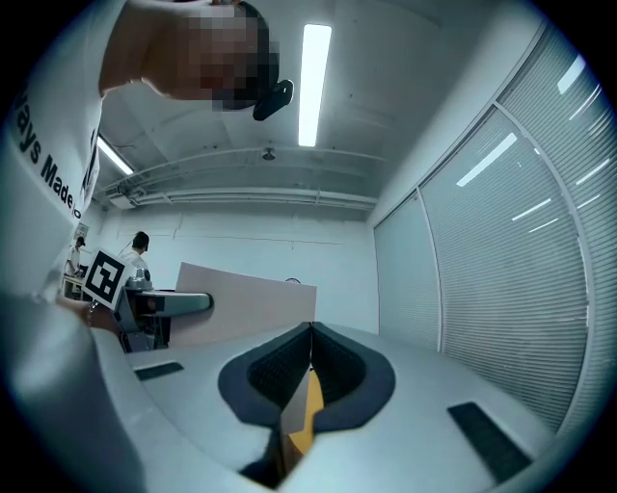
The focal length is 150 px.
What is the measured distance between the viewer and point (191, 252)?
8.054ft

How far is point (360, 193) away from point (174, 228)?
13.847 feet

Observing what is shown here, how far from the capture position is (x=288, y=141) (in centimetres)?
249.9

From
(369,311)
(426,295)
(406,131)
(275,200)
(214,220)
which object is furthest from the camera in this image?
(214,220)

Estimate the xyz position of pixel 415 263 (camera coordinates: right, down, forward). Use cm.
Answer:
(118.5, 19.3, 140.8)

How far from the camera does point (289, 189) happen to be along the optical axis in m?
2.268

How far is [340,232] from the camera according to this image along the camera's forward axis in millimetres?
2755

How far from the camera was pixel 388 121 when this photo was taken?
172.2cm

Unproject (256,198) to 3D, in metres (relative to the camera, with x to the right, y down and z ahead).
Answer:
(-0.926, -0.834, 2.415)

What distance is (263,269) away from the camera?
8.003ft

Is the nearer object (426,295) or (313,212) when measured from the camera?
(426,295)

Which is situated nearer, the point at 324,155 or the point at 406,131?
the point at 406,131

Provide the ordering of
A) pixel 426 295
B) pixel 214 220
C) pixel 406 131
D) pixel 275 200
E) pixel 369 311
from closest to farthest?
pixel 426 295
pixel 406 131
pixel 369 311
pixel 275 200
pixel 214 220

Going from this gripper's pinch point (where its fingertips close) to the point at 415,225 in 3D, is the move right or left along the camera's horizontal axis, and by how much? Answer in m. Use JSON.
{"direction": "right", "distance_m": 1.229}

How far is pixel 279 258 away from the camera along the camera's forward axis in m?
2.517

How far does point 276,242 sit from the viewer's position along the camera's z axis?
8.621ft

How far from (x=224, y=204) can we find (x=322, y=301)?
2.854 meters

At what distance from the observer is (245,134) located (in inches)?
90.64

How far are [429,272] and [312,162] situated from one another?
253.4 centimetres

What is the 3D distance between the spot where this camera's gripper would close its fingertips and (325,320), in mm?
2351

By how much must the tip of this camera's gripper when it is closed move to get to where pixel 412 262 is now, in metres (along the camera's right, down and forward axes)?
(1.188, 0.135, 1.365)

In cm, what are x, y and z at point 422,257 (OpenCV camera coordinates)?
(119.2, 12.1, 130.7)

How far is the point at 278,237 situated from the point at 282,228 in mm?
199

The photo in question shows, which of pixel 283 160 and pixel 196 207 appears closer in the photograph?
pixel 283 160

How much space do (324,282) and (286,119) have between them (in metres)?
2.953

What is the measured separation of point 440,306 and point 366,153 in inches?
107.58

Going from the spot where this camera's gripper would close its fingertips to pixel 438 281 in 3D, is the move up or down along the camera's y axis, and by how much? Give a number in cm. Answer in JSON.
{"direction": "down", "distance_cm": 27.0}
